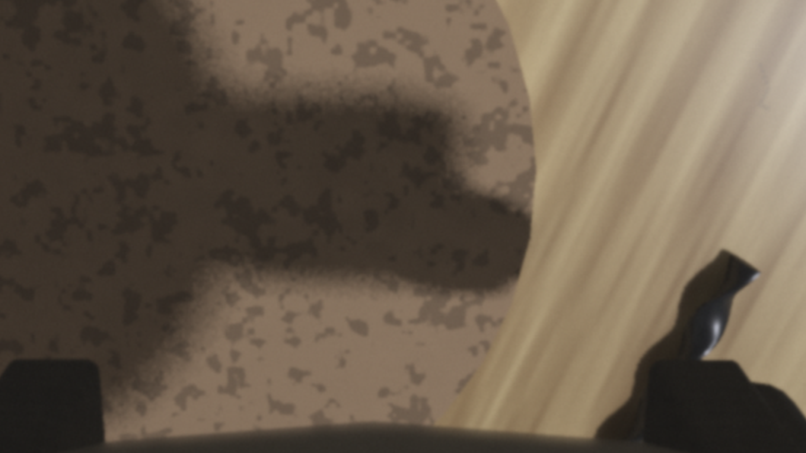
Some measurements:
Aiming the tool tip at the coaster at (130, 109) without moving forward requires 3cm left and 2cm up.
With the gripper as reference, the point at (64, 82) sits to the left.
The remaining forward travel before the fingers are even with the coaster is 3cm.
